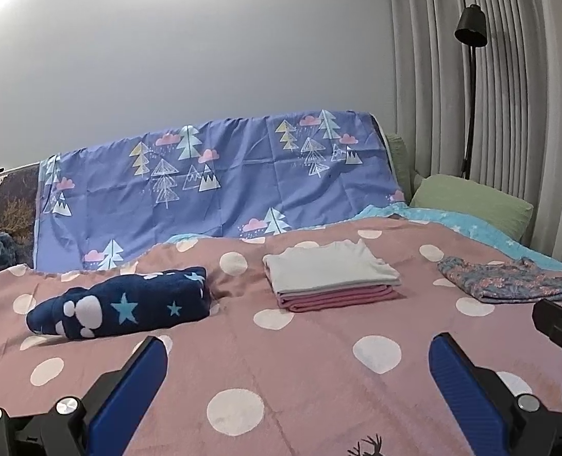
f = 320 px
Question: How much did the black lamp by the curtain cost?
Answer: I can't tell the lamp's price from a photo.

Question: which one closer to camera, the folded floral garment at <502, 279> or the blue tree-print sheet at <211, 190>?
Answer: the folded floral garment

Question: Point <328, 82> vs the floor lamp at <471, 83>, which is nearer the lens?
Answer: the floor lamp at <471, 83>

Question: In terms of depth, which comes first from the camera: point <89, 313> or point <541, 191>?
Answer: point <89, 313>

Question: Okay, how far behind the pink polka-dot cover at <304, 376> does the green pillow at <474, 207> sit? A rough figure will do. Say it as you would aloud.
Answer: sixty-five centimetres

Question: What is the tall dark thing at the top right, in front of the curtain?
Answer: It's a black floor lamp with its shade pointing down.

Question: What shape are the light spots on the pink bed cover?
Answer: Round, like circles or ovals.

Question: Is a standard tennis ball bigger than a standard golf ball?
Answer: Yes, a tennis ball is bigger than a golf ball.

